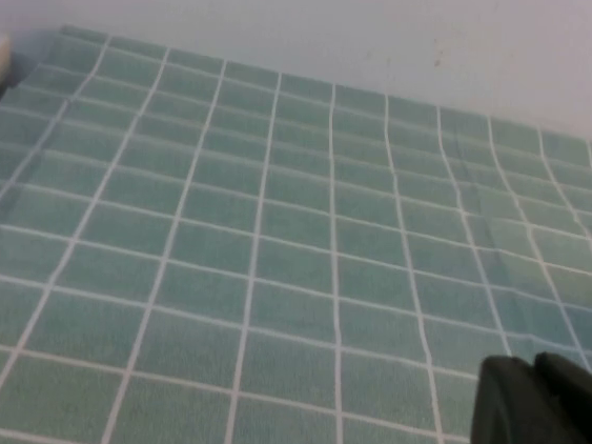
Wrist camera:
(1) Is the gap between the camera and point (371, 107) smaller than 1300 mm? Write 1 for yes and 0 for no.
Solution: 1
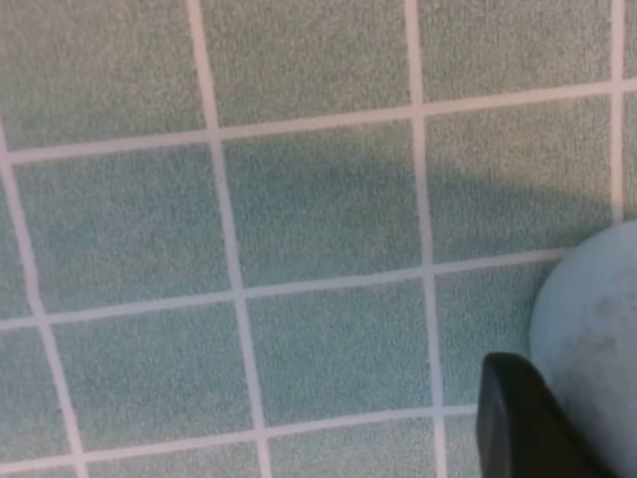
(2) Is the gap between the camera and point (437, 110) smaller than 90 mm? Write 1 for yes and 0 for no.
Solution: 0
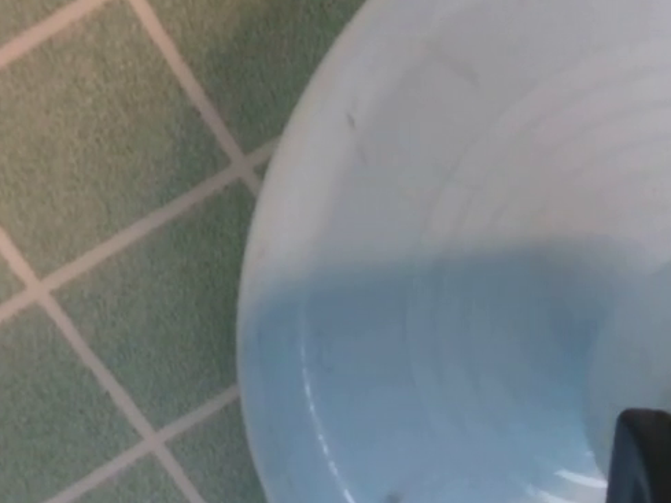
(3) Is the gap between the camera and point (218, 346) smaller than 76 mm? Write 1 for yes and 0 for no.
Solution: 0
